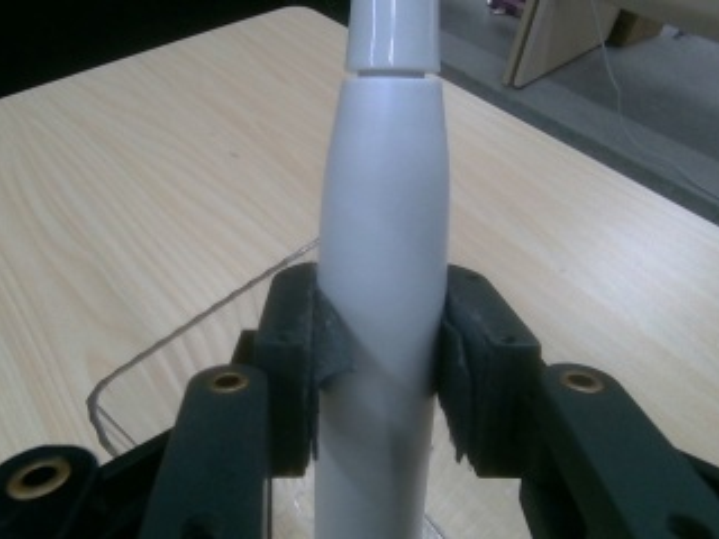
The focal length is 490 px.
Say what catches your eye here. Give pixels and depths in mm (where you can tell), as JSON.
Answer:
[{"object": "clear plastic box", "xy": [178, 337]}, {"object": "toothbrush", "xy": [383, 259], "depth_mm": 85}]

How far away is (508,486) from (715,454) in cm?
10.1

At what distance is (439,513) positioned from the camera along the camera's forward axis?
0.210 metres

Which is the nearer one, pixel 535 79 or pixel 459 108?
pixel 459 108

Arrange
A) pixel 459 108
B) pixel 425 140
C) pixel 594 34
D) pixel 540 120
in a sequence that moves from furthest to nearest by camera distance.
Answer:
1. pixel 594 34
2. pixel 540 120
3. pixel 459 108
4. pixel 425 140

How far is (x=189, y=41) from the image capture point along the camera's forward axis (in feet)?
1.522

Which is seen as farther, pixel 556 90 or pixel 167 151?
pixel 556 90

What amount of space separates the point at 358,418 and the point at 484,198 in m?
0.278

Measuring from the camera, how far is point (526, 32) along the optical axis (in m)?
1.679

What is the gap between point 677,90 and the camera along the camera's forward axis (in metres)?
1.867

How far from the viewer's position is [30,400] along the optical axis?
0.225m

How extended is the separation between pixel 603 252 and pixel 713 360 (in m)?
0.083

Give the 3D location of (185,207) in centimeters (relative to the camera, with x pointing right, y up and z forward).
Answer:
(-11.6, 4.1, 31.8)

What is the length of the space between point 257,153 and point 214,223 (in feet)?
0.254

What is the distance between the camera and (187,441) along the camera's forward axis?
0.057 m

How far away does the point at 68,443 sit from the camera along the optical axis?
0.214 m

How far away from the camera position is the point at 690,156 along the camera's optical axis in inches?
63.81

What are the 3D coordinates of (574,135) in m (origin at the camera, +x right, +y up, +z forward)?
(0.707, 0.442, 1.657)
